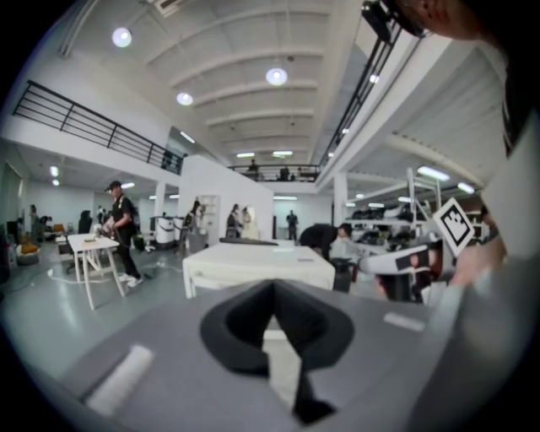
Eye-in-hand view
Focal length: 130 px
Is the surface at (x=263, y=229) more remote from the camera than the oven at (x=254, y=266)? yep
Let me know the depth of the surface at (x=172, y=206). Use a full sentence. The camera is separated from the surface at (x=172, y=206) by 5.94 meters.
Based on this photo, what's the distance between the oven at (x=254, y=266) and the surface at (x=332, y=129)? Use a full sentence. The segment joining the oven at (x=254, y=266) and the surface at (x=332, y=129) has a length of 6.78 meters.
